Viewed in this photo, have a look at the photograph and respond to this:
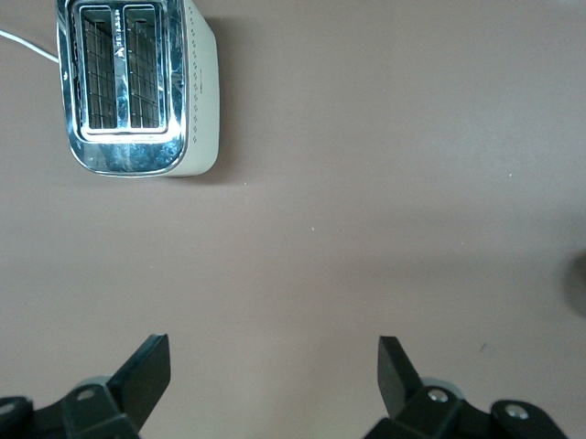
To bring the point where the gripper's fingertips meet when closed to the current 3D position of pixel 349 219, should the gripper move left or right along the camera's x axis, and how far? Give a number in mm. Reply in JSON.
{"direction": "right", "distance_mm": 102}

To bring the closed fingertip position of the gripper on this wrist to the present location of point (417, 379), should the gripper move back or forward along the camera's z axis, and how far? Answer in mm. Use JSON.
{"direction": "back", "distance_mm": 49}

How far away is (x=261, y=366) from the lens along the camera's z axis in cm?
65.7

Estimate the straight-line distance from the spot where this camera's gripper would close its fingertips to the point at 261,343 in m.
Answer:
0.514

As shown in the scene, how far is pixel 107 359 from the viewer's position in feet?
2.184

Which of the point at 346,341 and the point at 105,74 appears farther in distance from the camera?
the point at 346,341

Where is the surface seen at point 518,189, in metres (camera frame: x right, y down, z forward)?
(0.378, -0.057, 0.597)

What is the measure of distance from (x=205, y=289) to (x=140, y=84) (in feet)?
1.161

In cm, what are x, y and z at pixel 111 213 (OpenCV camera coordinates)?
(-32.8, -1.8, 62.7)

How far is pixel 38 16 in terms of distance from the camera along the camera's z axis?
23.02 inches

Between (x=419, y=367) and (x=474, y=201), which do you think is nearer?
(x=474, y=201)

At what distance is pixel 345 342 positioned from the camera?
64.5 cm

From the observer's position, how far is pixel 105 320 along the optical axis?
0.655 m

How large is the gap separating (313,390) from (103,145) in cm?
54.0

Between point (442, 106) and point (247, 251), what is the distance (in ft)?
1.345

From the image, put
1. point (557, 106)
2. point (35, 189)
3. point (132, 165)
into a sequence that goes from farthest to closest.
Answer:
point (35, 189) > point (557, 106) > point (132, 165)

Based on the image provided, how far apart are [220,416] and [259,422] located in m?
0.076

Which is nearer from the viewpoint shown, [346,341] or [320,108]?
[320,108]

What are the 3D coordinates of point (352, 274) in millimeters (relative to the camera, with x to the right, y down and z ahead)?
(101, 91, 627)

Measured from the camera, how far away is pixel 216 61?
562mm

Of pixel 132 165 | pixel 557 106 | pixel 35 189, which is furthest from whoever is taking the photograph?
pixel 35 189

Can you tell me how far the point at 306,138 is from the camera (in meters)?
0.598

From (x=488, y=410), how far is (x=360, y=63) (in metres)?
0.665

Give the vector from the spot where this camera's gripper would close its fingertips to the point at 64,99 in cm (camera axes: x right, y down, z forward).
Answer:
(-27.2, -21.4, 26.5)

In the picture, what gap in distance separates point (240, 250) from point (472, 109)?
0.459 m

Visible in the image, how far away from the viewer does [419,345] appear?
64.1 cm

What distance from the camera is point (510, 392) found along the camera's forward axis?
2.127 ft
